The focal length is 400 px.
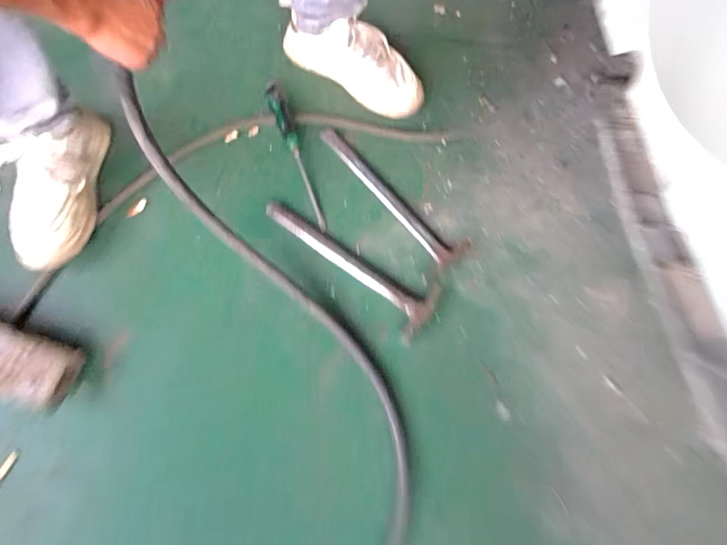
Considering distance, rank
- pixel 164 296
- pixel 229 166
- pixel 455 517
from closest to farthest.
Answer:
pixel 455 517, pixel 164 296, pixel 229 166

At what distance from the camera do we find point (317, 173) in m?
0.66

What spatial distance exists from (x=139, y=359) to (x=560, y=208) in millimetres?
690

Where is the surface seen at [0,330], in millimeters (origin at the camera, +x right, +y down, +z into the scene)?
(-495, 79, 541)

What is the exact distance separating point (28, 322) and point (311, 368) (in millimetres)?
411

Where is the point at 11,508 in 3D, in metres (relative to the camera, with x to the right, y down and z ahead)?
(-0.477, 0.319, 0.536)

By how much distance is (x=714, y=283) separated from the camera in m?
0.19

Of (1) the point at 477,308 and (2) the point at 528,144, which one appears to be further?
(2) the point at 528,144

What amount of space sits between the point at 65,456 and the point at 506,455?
0.63 metres

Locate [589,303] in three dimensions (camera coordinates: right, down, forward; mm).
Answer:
(358, 50, 626)

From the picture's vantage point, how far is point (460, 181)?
0.68 meters

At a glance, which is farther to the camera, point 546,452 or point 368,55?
point 368,55

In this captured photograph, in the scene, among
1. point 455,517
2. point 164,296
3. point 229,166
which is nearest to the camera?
point 455,517

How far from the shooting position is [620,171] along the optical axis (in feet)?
1.06

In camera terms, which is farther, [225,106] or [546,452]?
[225,106]

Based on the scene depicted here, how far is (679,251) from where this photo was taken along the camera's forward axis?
29.2cm

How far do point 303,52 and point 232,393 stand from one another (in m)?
0.58

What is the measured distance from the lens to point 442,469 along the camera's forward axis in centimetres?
56.4

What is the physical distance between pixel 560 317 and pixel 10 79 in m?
0.78

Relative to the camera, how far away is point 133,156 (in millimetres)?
693

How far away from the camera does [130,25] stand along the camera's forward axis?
0.45m

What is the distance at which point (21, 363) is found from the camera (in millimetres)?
526

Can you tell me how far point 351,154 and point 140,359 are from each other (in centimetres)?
45.3
